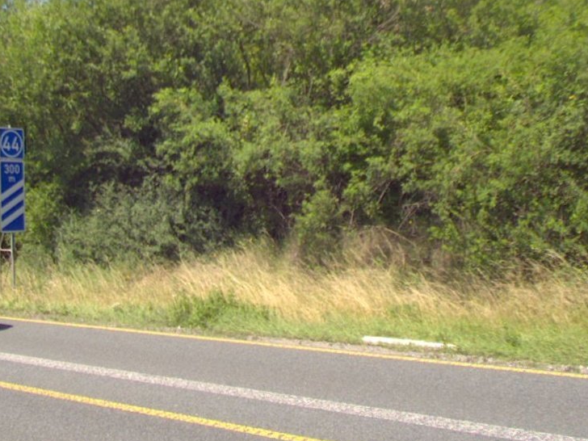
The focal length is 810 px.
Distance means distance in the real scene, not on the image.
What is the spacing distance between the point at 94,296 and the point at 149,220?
2.03 m

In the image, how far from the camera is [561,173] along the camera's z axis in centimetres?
1288

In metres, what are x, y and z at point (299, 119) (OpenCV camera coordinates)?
(0.05, -1.83, 15.16)

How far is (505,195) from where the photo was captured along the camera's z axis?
12715 mm

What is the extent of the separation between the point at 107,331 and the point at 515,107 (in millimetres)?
7243

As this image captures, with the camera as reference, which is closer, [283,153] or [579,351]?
[579,351]

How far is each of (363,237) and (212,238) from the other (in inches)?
126

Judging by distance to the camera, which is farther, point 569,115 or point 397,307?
point 569,115

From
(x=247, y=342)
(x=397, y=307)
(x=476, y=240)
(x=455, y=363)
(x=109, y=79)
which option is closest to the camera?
(x=455, y=363)

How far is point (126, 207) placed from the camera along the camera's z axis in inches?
683

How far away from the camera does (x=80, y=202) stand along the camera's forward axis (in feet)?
63.4

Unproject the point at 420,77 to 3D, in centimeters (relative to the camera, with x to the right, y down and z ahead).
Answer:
(203, -231, 1384)

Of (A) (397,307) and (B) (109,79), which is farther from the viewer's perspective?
(B) (109,79)

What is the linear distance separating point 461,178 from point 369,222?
2920 millimetres

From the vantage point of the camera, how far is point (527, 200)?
12651 mm

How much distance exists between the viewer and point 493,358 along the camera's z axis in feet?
31.1

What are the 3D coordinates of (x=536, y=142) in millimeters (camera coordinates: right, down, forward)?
(3455, -1097, 12407)

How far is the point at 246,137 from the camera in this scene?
15.5m

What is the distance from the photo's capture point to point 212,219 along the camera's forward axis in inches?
642

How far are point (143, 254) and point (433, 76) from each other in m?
6.90

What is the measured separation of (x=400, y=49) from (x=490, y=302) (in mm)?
5820

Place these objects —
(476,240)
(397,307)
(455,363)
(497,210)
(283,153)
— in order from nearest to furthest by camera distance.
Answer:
(455,363)
(397,307)
(476,240)
(497,210)
(283,153)

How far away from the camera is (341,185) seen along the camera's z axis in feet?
51.3
